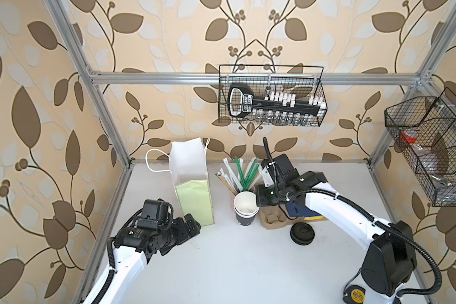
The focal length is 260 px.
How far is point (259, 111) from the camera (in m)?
0.884
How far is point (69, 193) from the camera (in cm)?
86.4
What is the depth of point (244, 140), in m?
1.174
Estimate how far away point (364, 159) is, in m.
1.248
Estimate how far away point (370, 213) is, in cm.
52.3
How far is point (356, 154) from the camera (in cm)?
122.9
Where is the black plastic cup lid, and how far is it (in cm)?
(301, 233), 96.3 cm
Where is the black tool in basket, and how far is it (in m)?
(242, 103), 0.861 m
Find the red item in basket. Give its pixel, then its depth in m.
(407, 134), 0.878 m
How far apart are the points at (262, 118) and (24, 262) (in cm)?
81.2
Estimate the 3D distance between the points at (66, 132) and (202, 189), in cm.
48.4
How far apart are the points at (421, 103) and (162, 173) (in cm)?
95.4
